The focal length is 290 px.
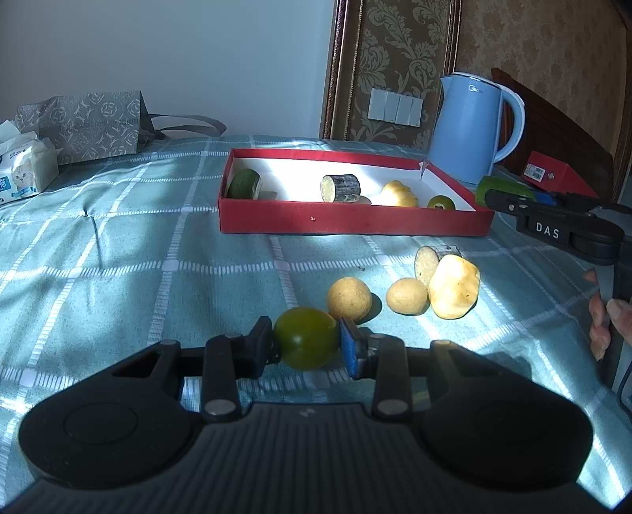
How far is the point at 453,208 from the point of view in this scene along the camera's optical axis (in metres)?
0.31

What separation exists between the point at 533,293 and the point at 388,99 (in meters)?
0.67

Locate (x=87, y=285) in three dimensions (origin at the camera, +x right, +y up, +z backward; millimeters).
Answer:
(-168, -27, -178)

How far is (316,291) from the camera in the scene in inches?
8.36

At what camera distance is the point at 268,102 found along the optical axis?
0.69 meters

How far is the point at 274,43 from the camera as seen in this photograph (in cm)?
61.1

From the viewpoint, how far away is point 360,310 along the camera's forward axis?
6.95 inches

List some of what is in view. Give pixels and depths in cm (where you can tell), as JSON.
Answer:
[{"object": "tissue pack", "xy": [24, 168]}, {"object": "small box", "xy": [553, 174], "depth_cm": 54.7}, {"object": "table", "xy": [119, 269], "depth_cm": 19.8}, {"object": "tray", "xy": [356, 227], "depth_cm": 27.7}, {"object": "small round fruit", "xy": [441, 203]}, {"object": "cut chunk", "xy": [342, 189], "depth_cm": 31.1}]

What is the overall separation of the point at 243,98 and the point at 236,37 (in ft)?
0.56

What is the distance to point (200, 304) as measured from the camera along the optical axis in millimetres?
183

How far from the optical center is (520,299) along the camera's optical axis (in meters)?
0.22

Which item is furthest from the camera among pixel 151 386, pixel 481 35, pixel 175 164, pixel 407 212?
pixel 481 35

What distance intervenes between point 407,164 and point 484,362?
1.412 ft

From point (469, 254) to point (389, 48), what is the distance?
2.150 feet

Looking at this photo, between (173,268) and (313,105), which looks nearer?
(173,268)

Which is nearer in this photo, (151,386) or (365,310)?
(151,386)

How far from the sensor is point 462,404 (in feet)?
0.18

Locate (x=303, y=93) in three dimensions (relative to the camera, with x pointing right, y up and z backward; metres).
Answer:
(-0.008, 0.413, -0.698)
